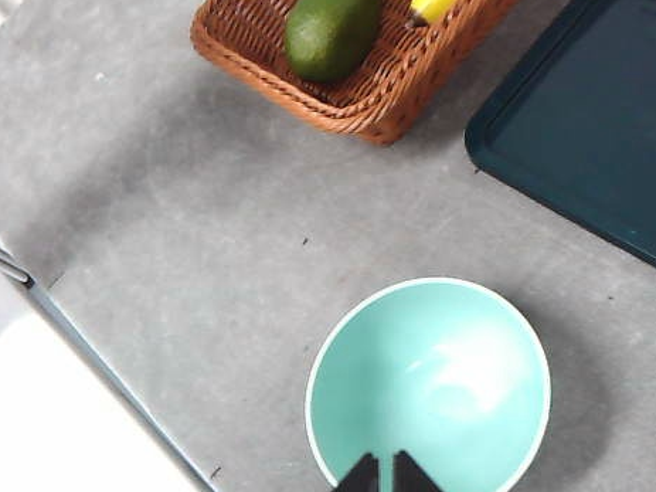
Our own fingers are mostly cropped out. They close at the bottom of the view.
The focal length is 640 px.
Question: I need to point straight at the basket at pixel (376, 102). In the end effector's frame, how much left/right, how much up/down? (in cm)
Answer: 0.4 to the left and 5.5 up

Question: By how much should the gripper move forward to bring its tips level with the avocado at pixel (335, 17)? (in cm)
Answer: 36.9

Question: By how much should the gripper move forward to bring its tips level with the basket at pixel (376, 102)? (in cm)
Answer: 28.6

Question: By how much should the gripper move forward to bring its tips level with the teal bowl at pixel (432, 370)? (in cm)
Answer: 22.0

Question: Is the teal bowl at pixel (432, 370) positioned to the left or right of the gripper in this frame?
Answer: right

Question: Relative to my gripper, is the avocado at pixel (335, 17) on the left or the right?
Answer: left

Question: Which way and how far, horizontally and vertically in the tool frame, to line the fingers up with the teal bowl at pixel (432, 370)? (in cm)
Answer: 2.8 to the right and 8.4 down

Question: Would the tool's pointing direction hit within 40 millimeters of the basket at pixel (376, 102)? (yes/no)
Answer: no

